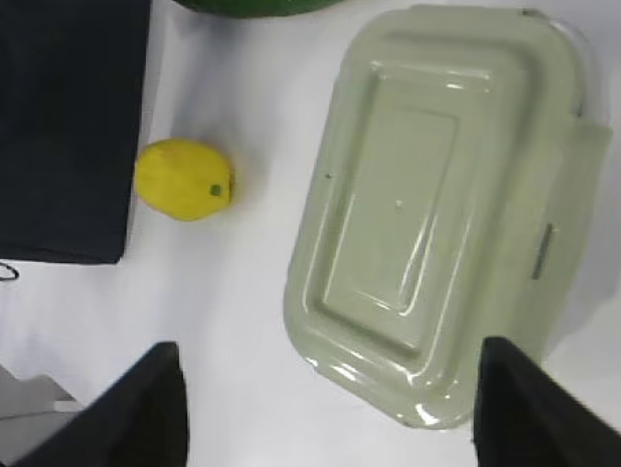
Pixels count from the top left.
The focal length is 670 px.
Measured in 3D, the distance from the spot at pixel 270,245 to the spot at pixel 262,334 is 50 mm.
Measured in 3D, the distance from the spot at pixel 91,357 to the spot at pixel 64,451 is 449 mm.
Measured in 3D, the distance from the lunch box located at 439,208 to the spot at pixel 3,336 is 512 mm.
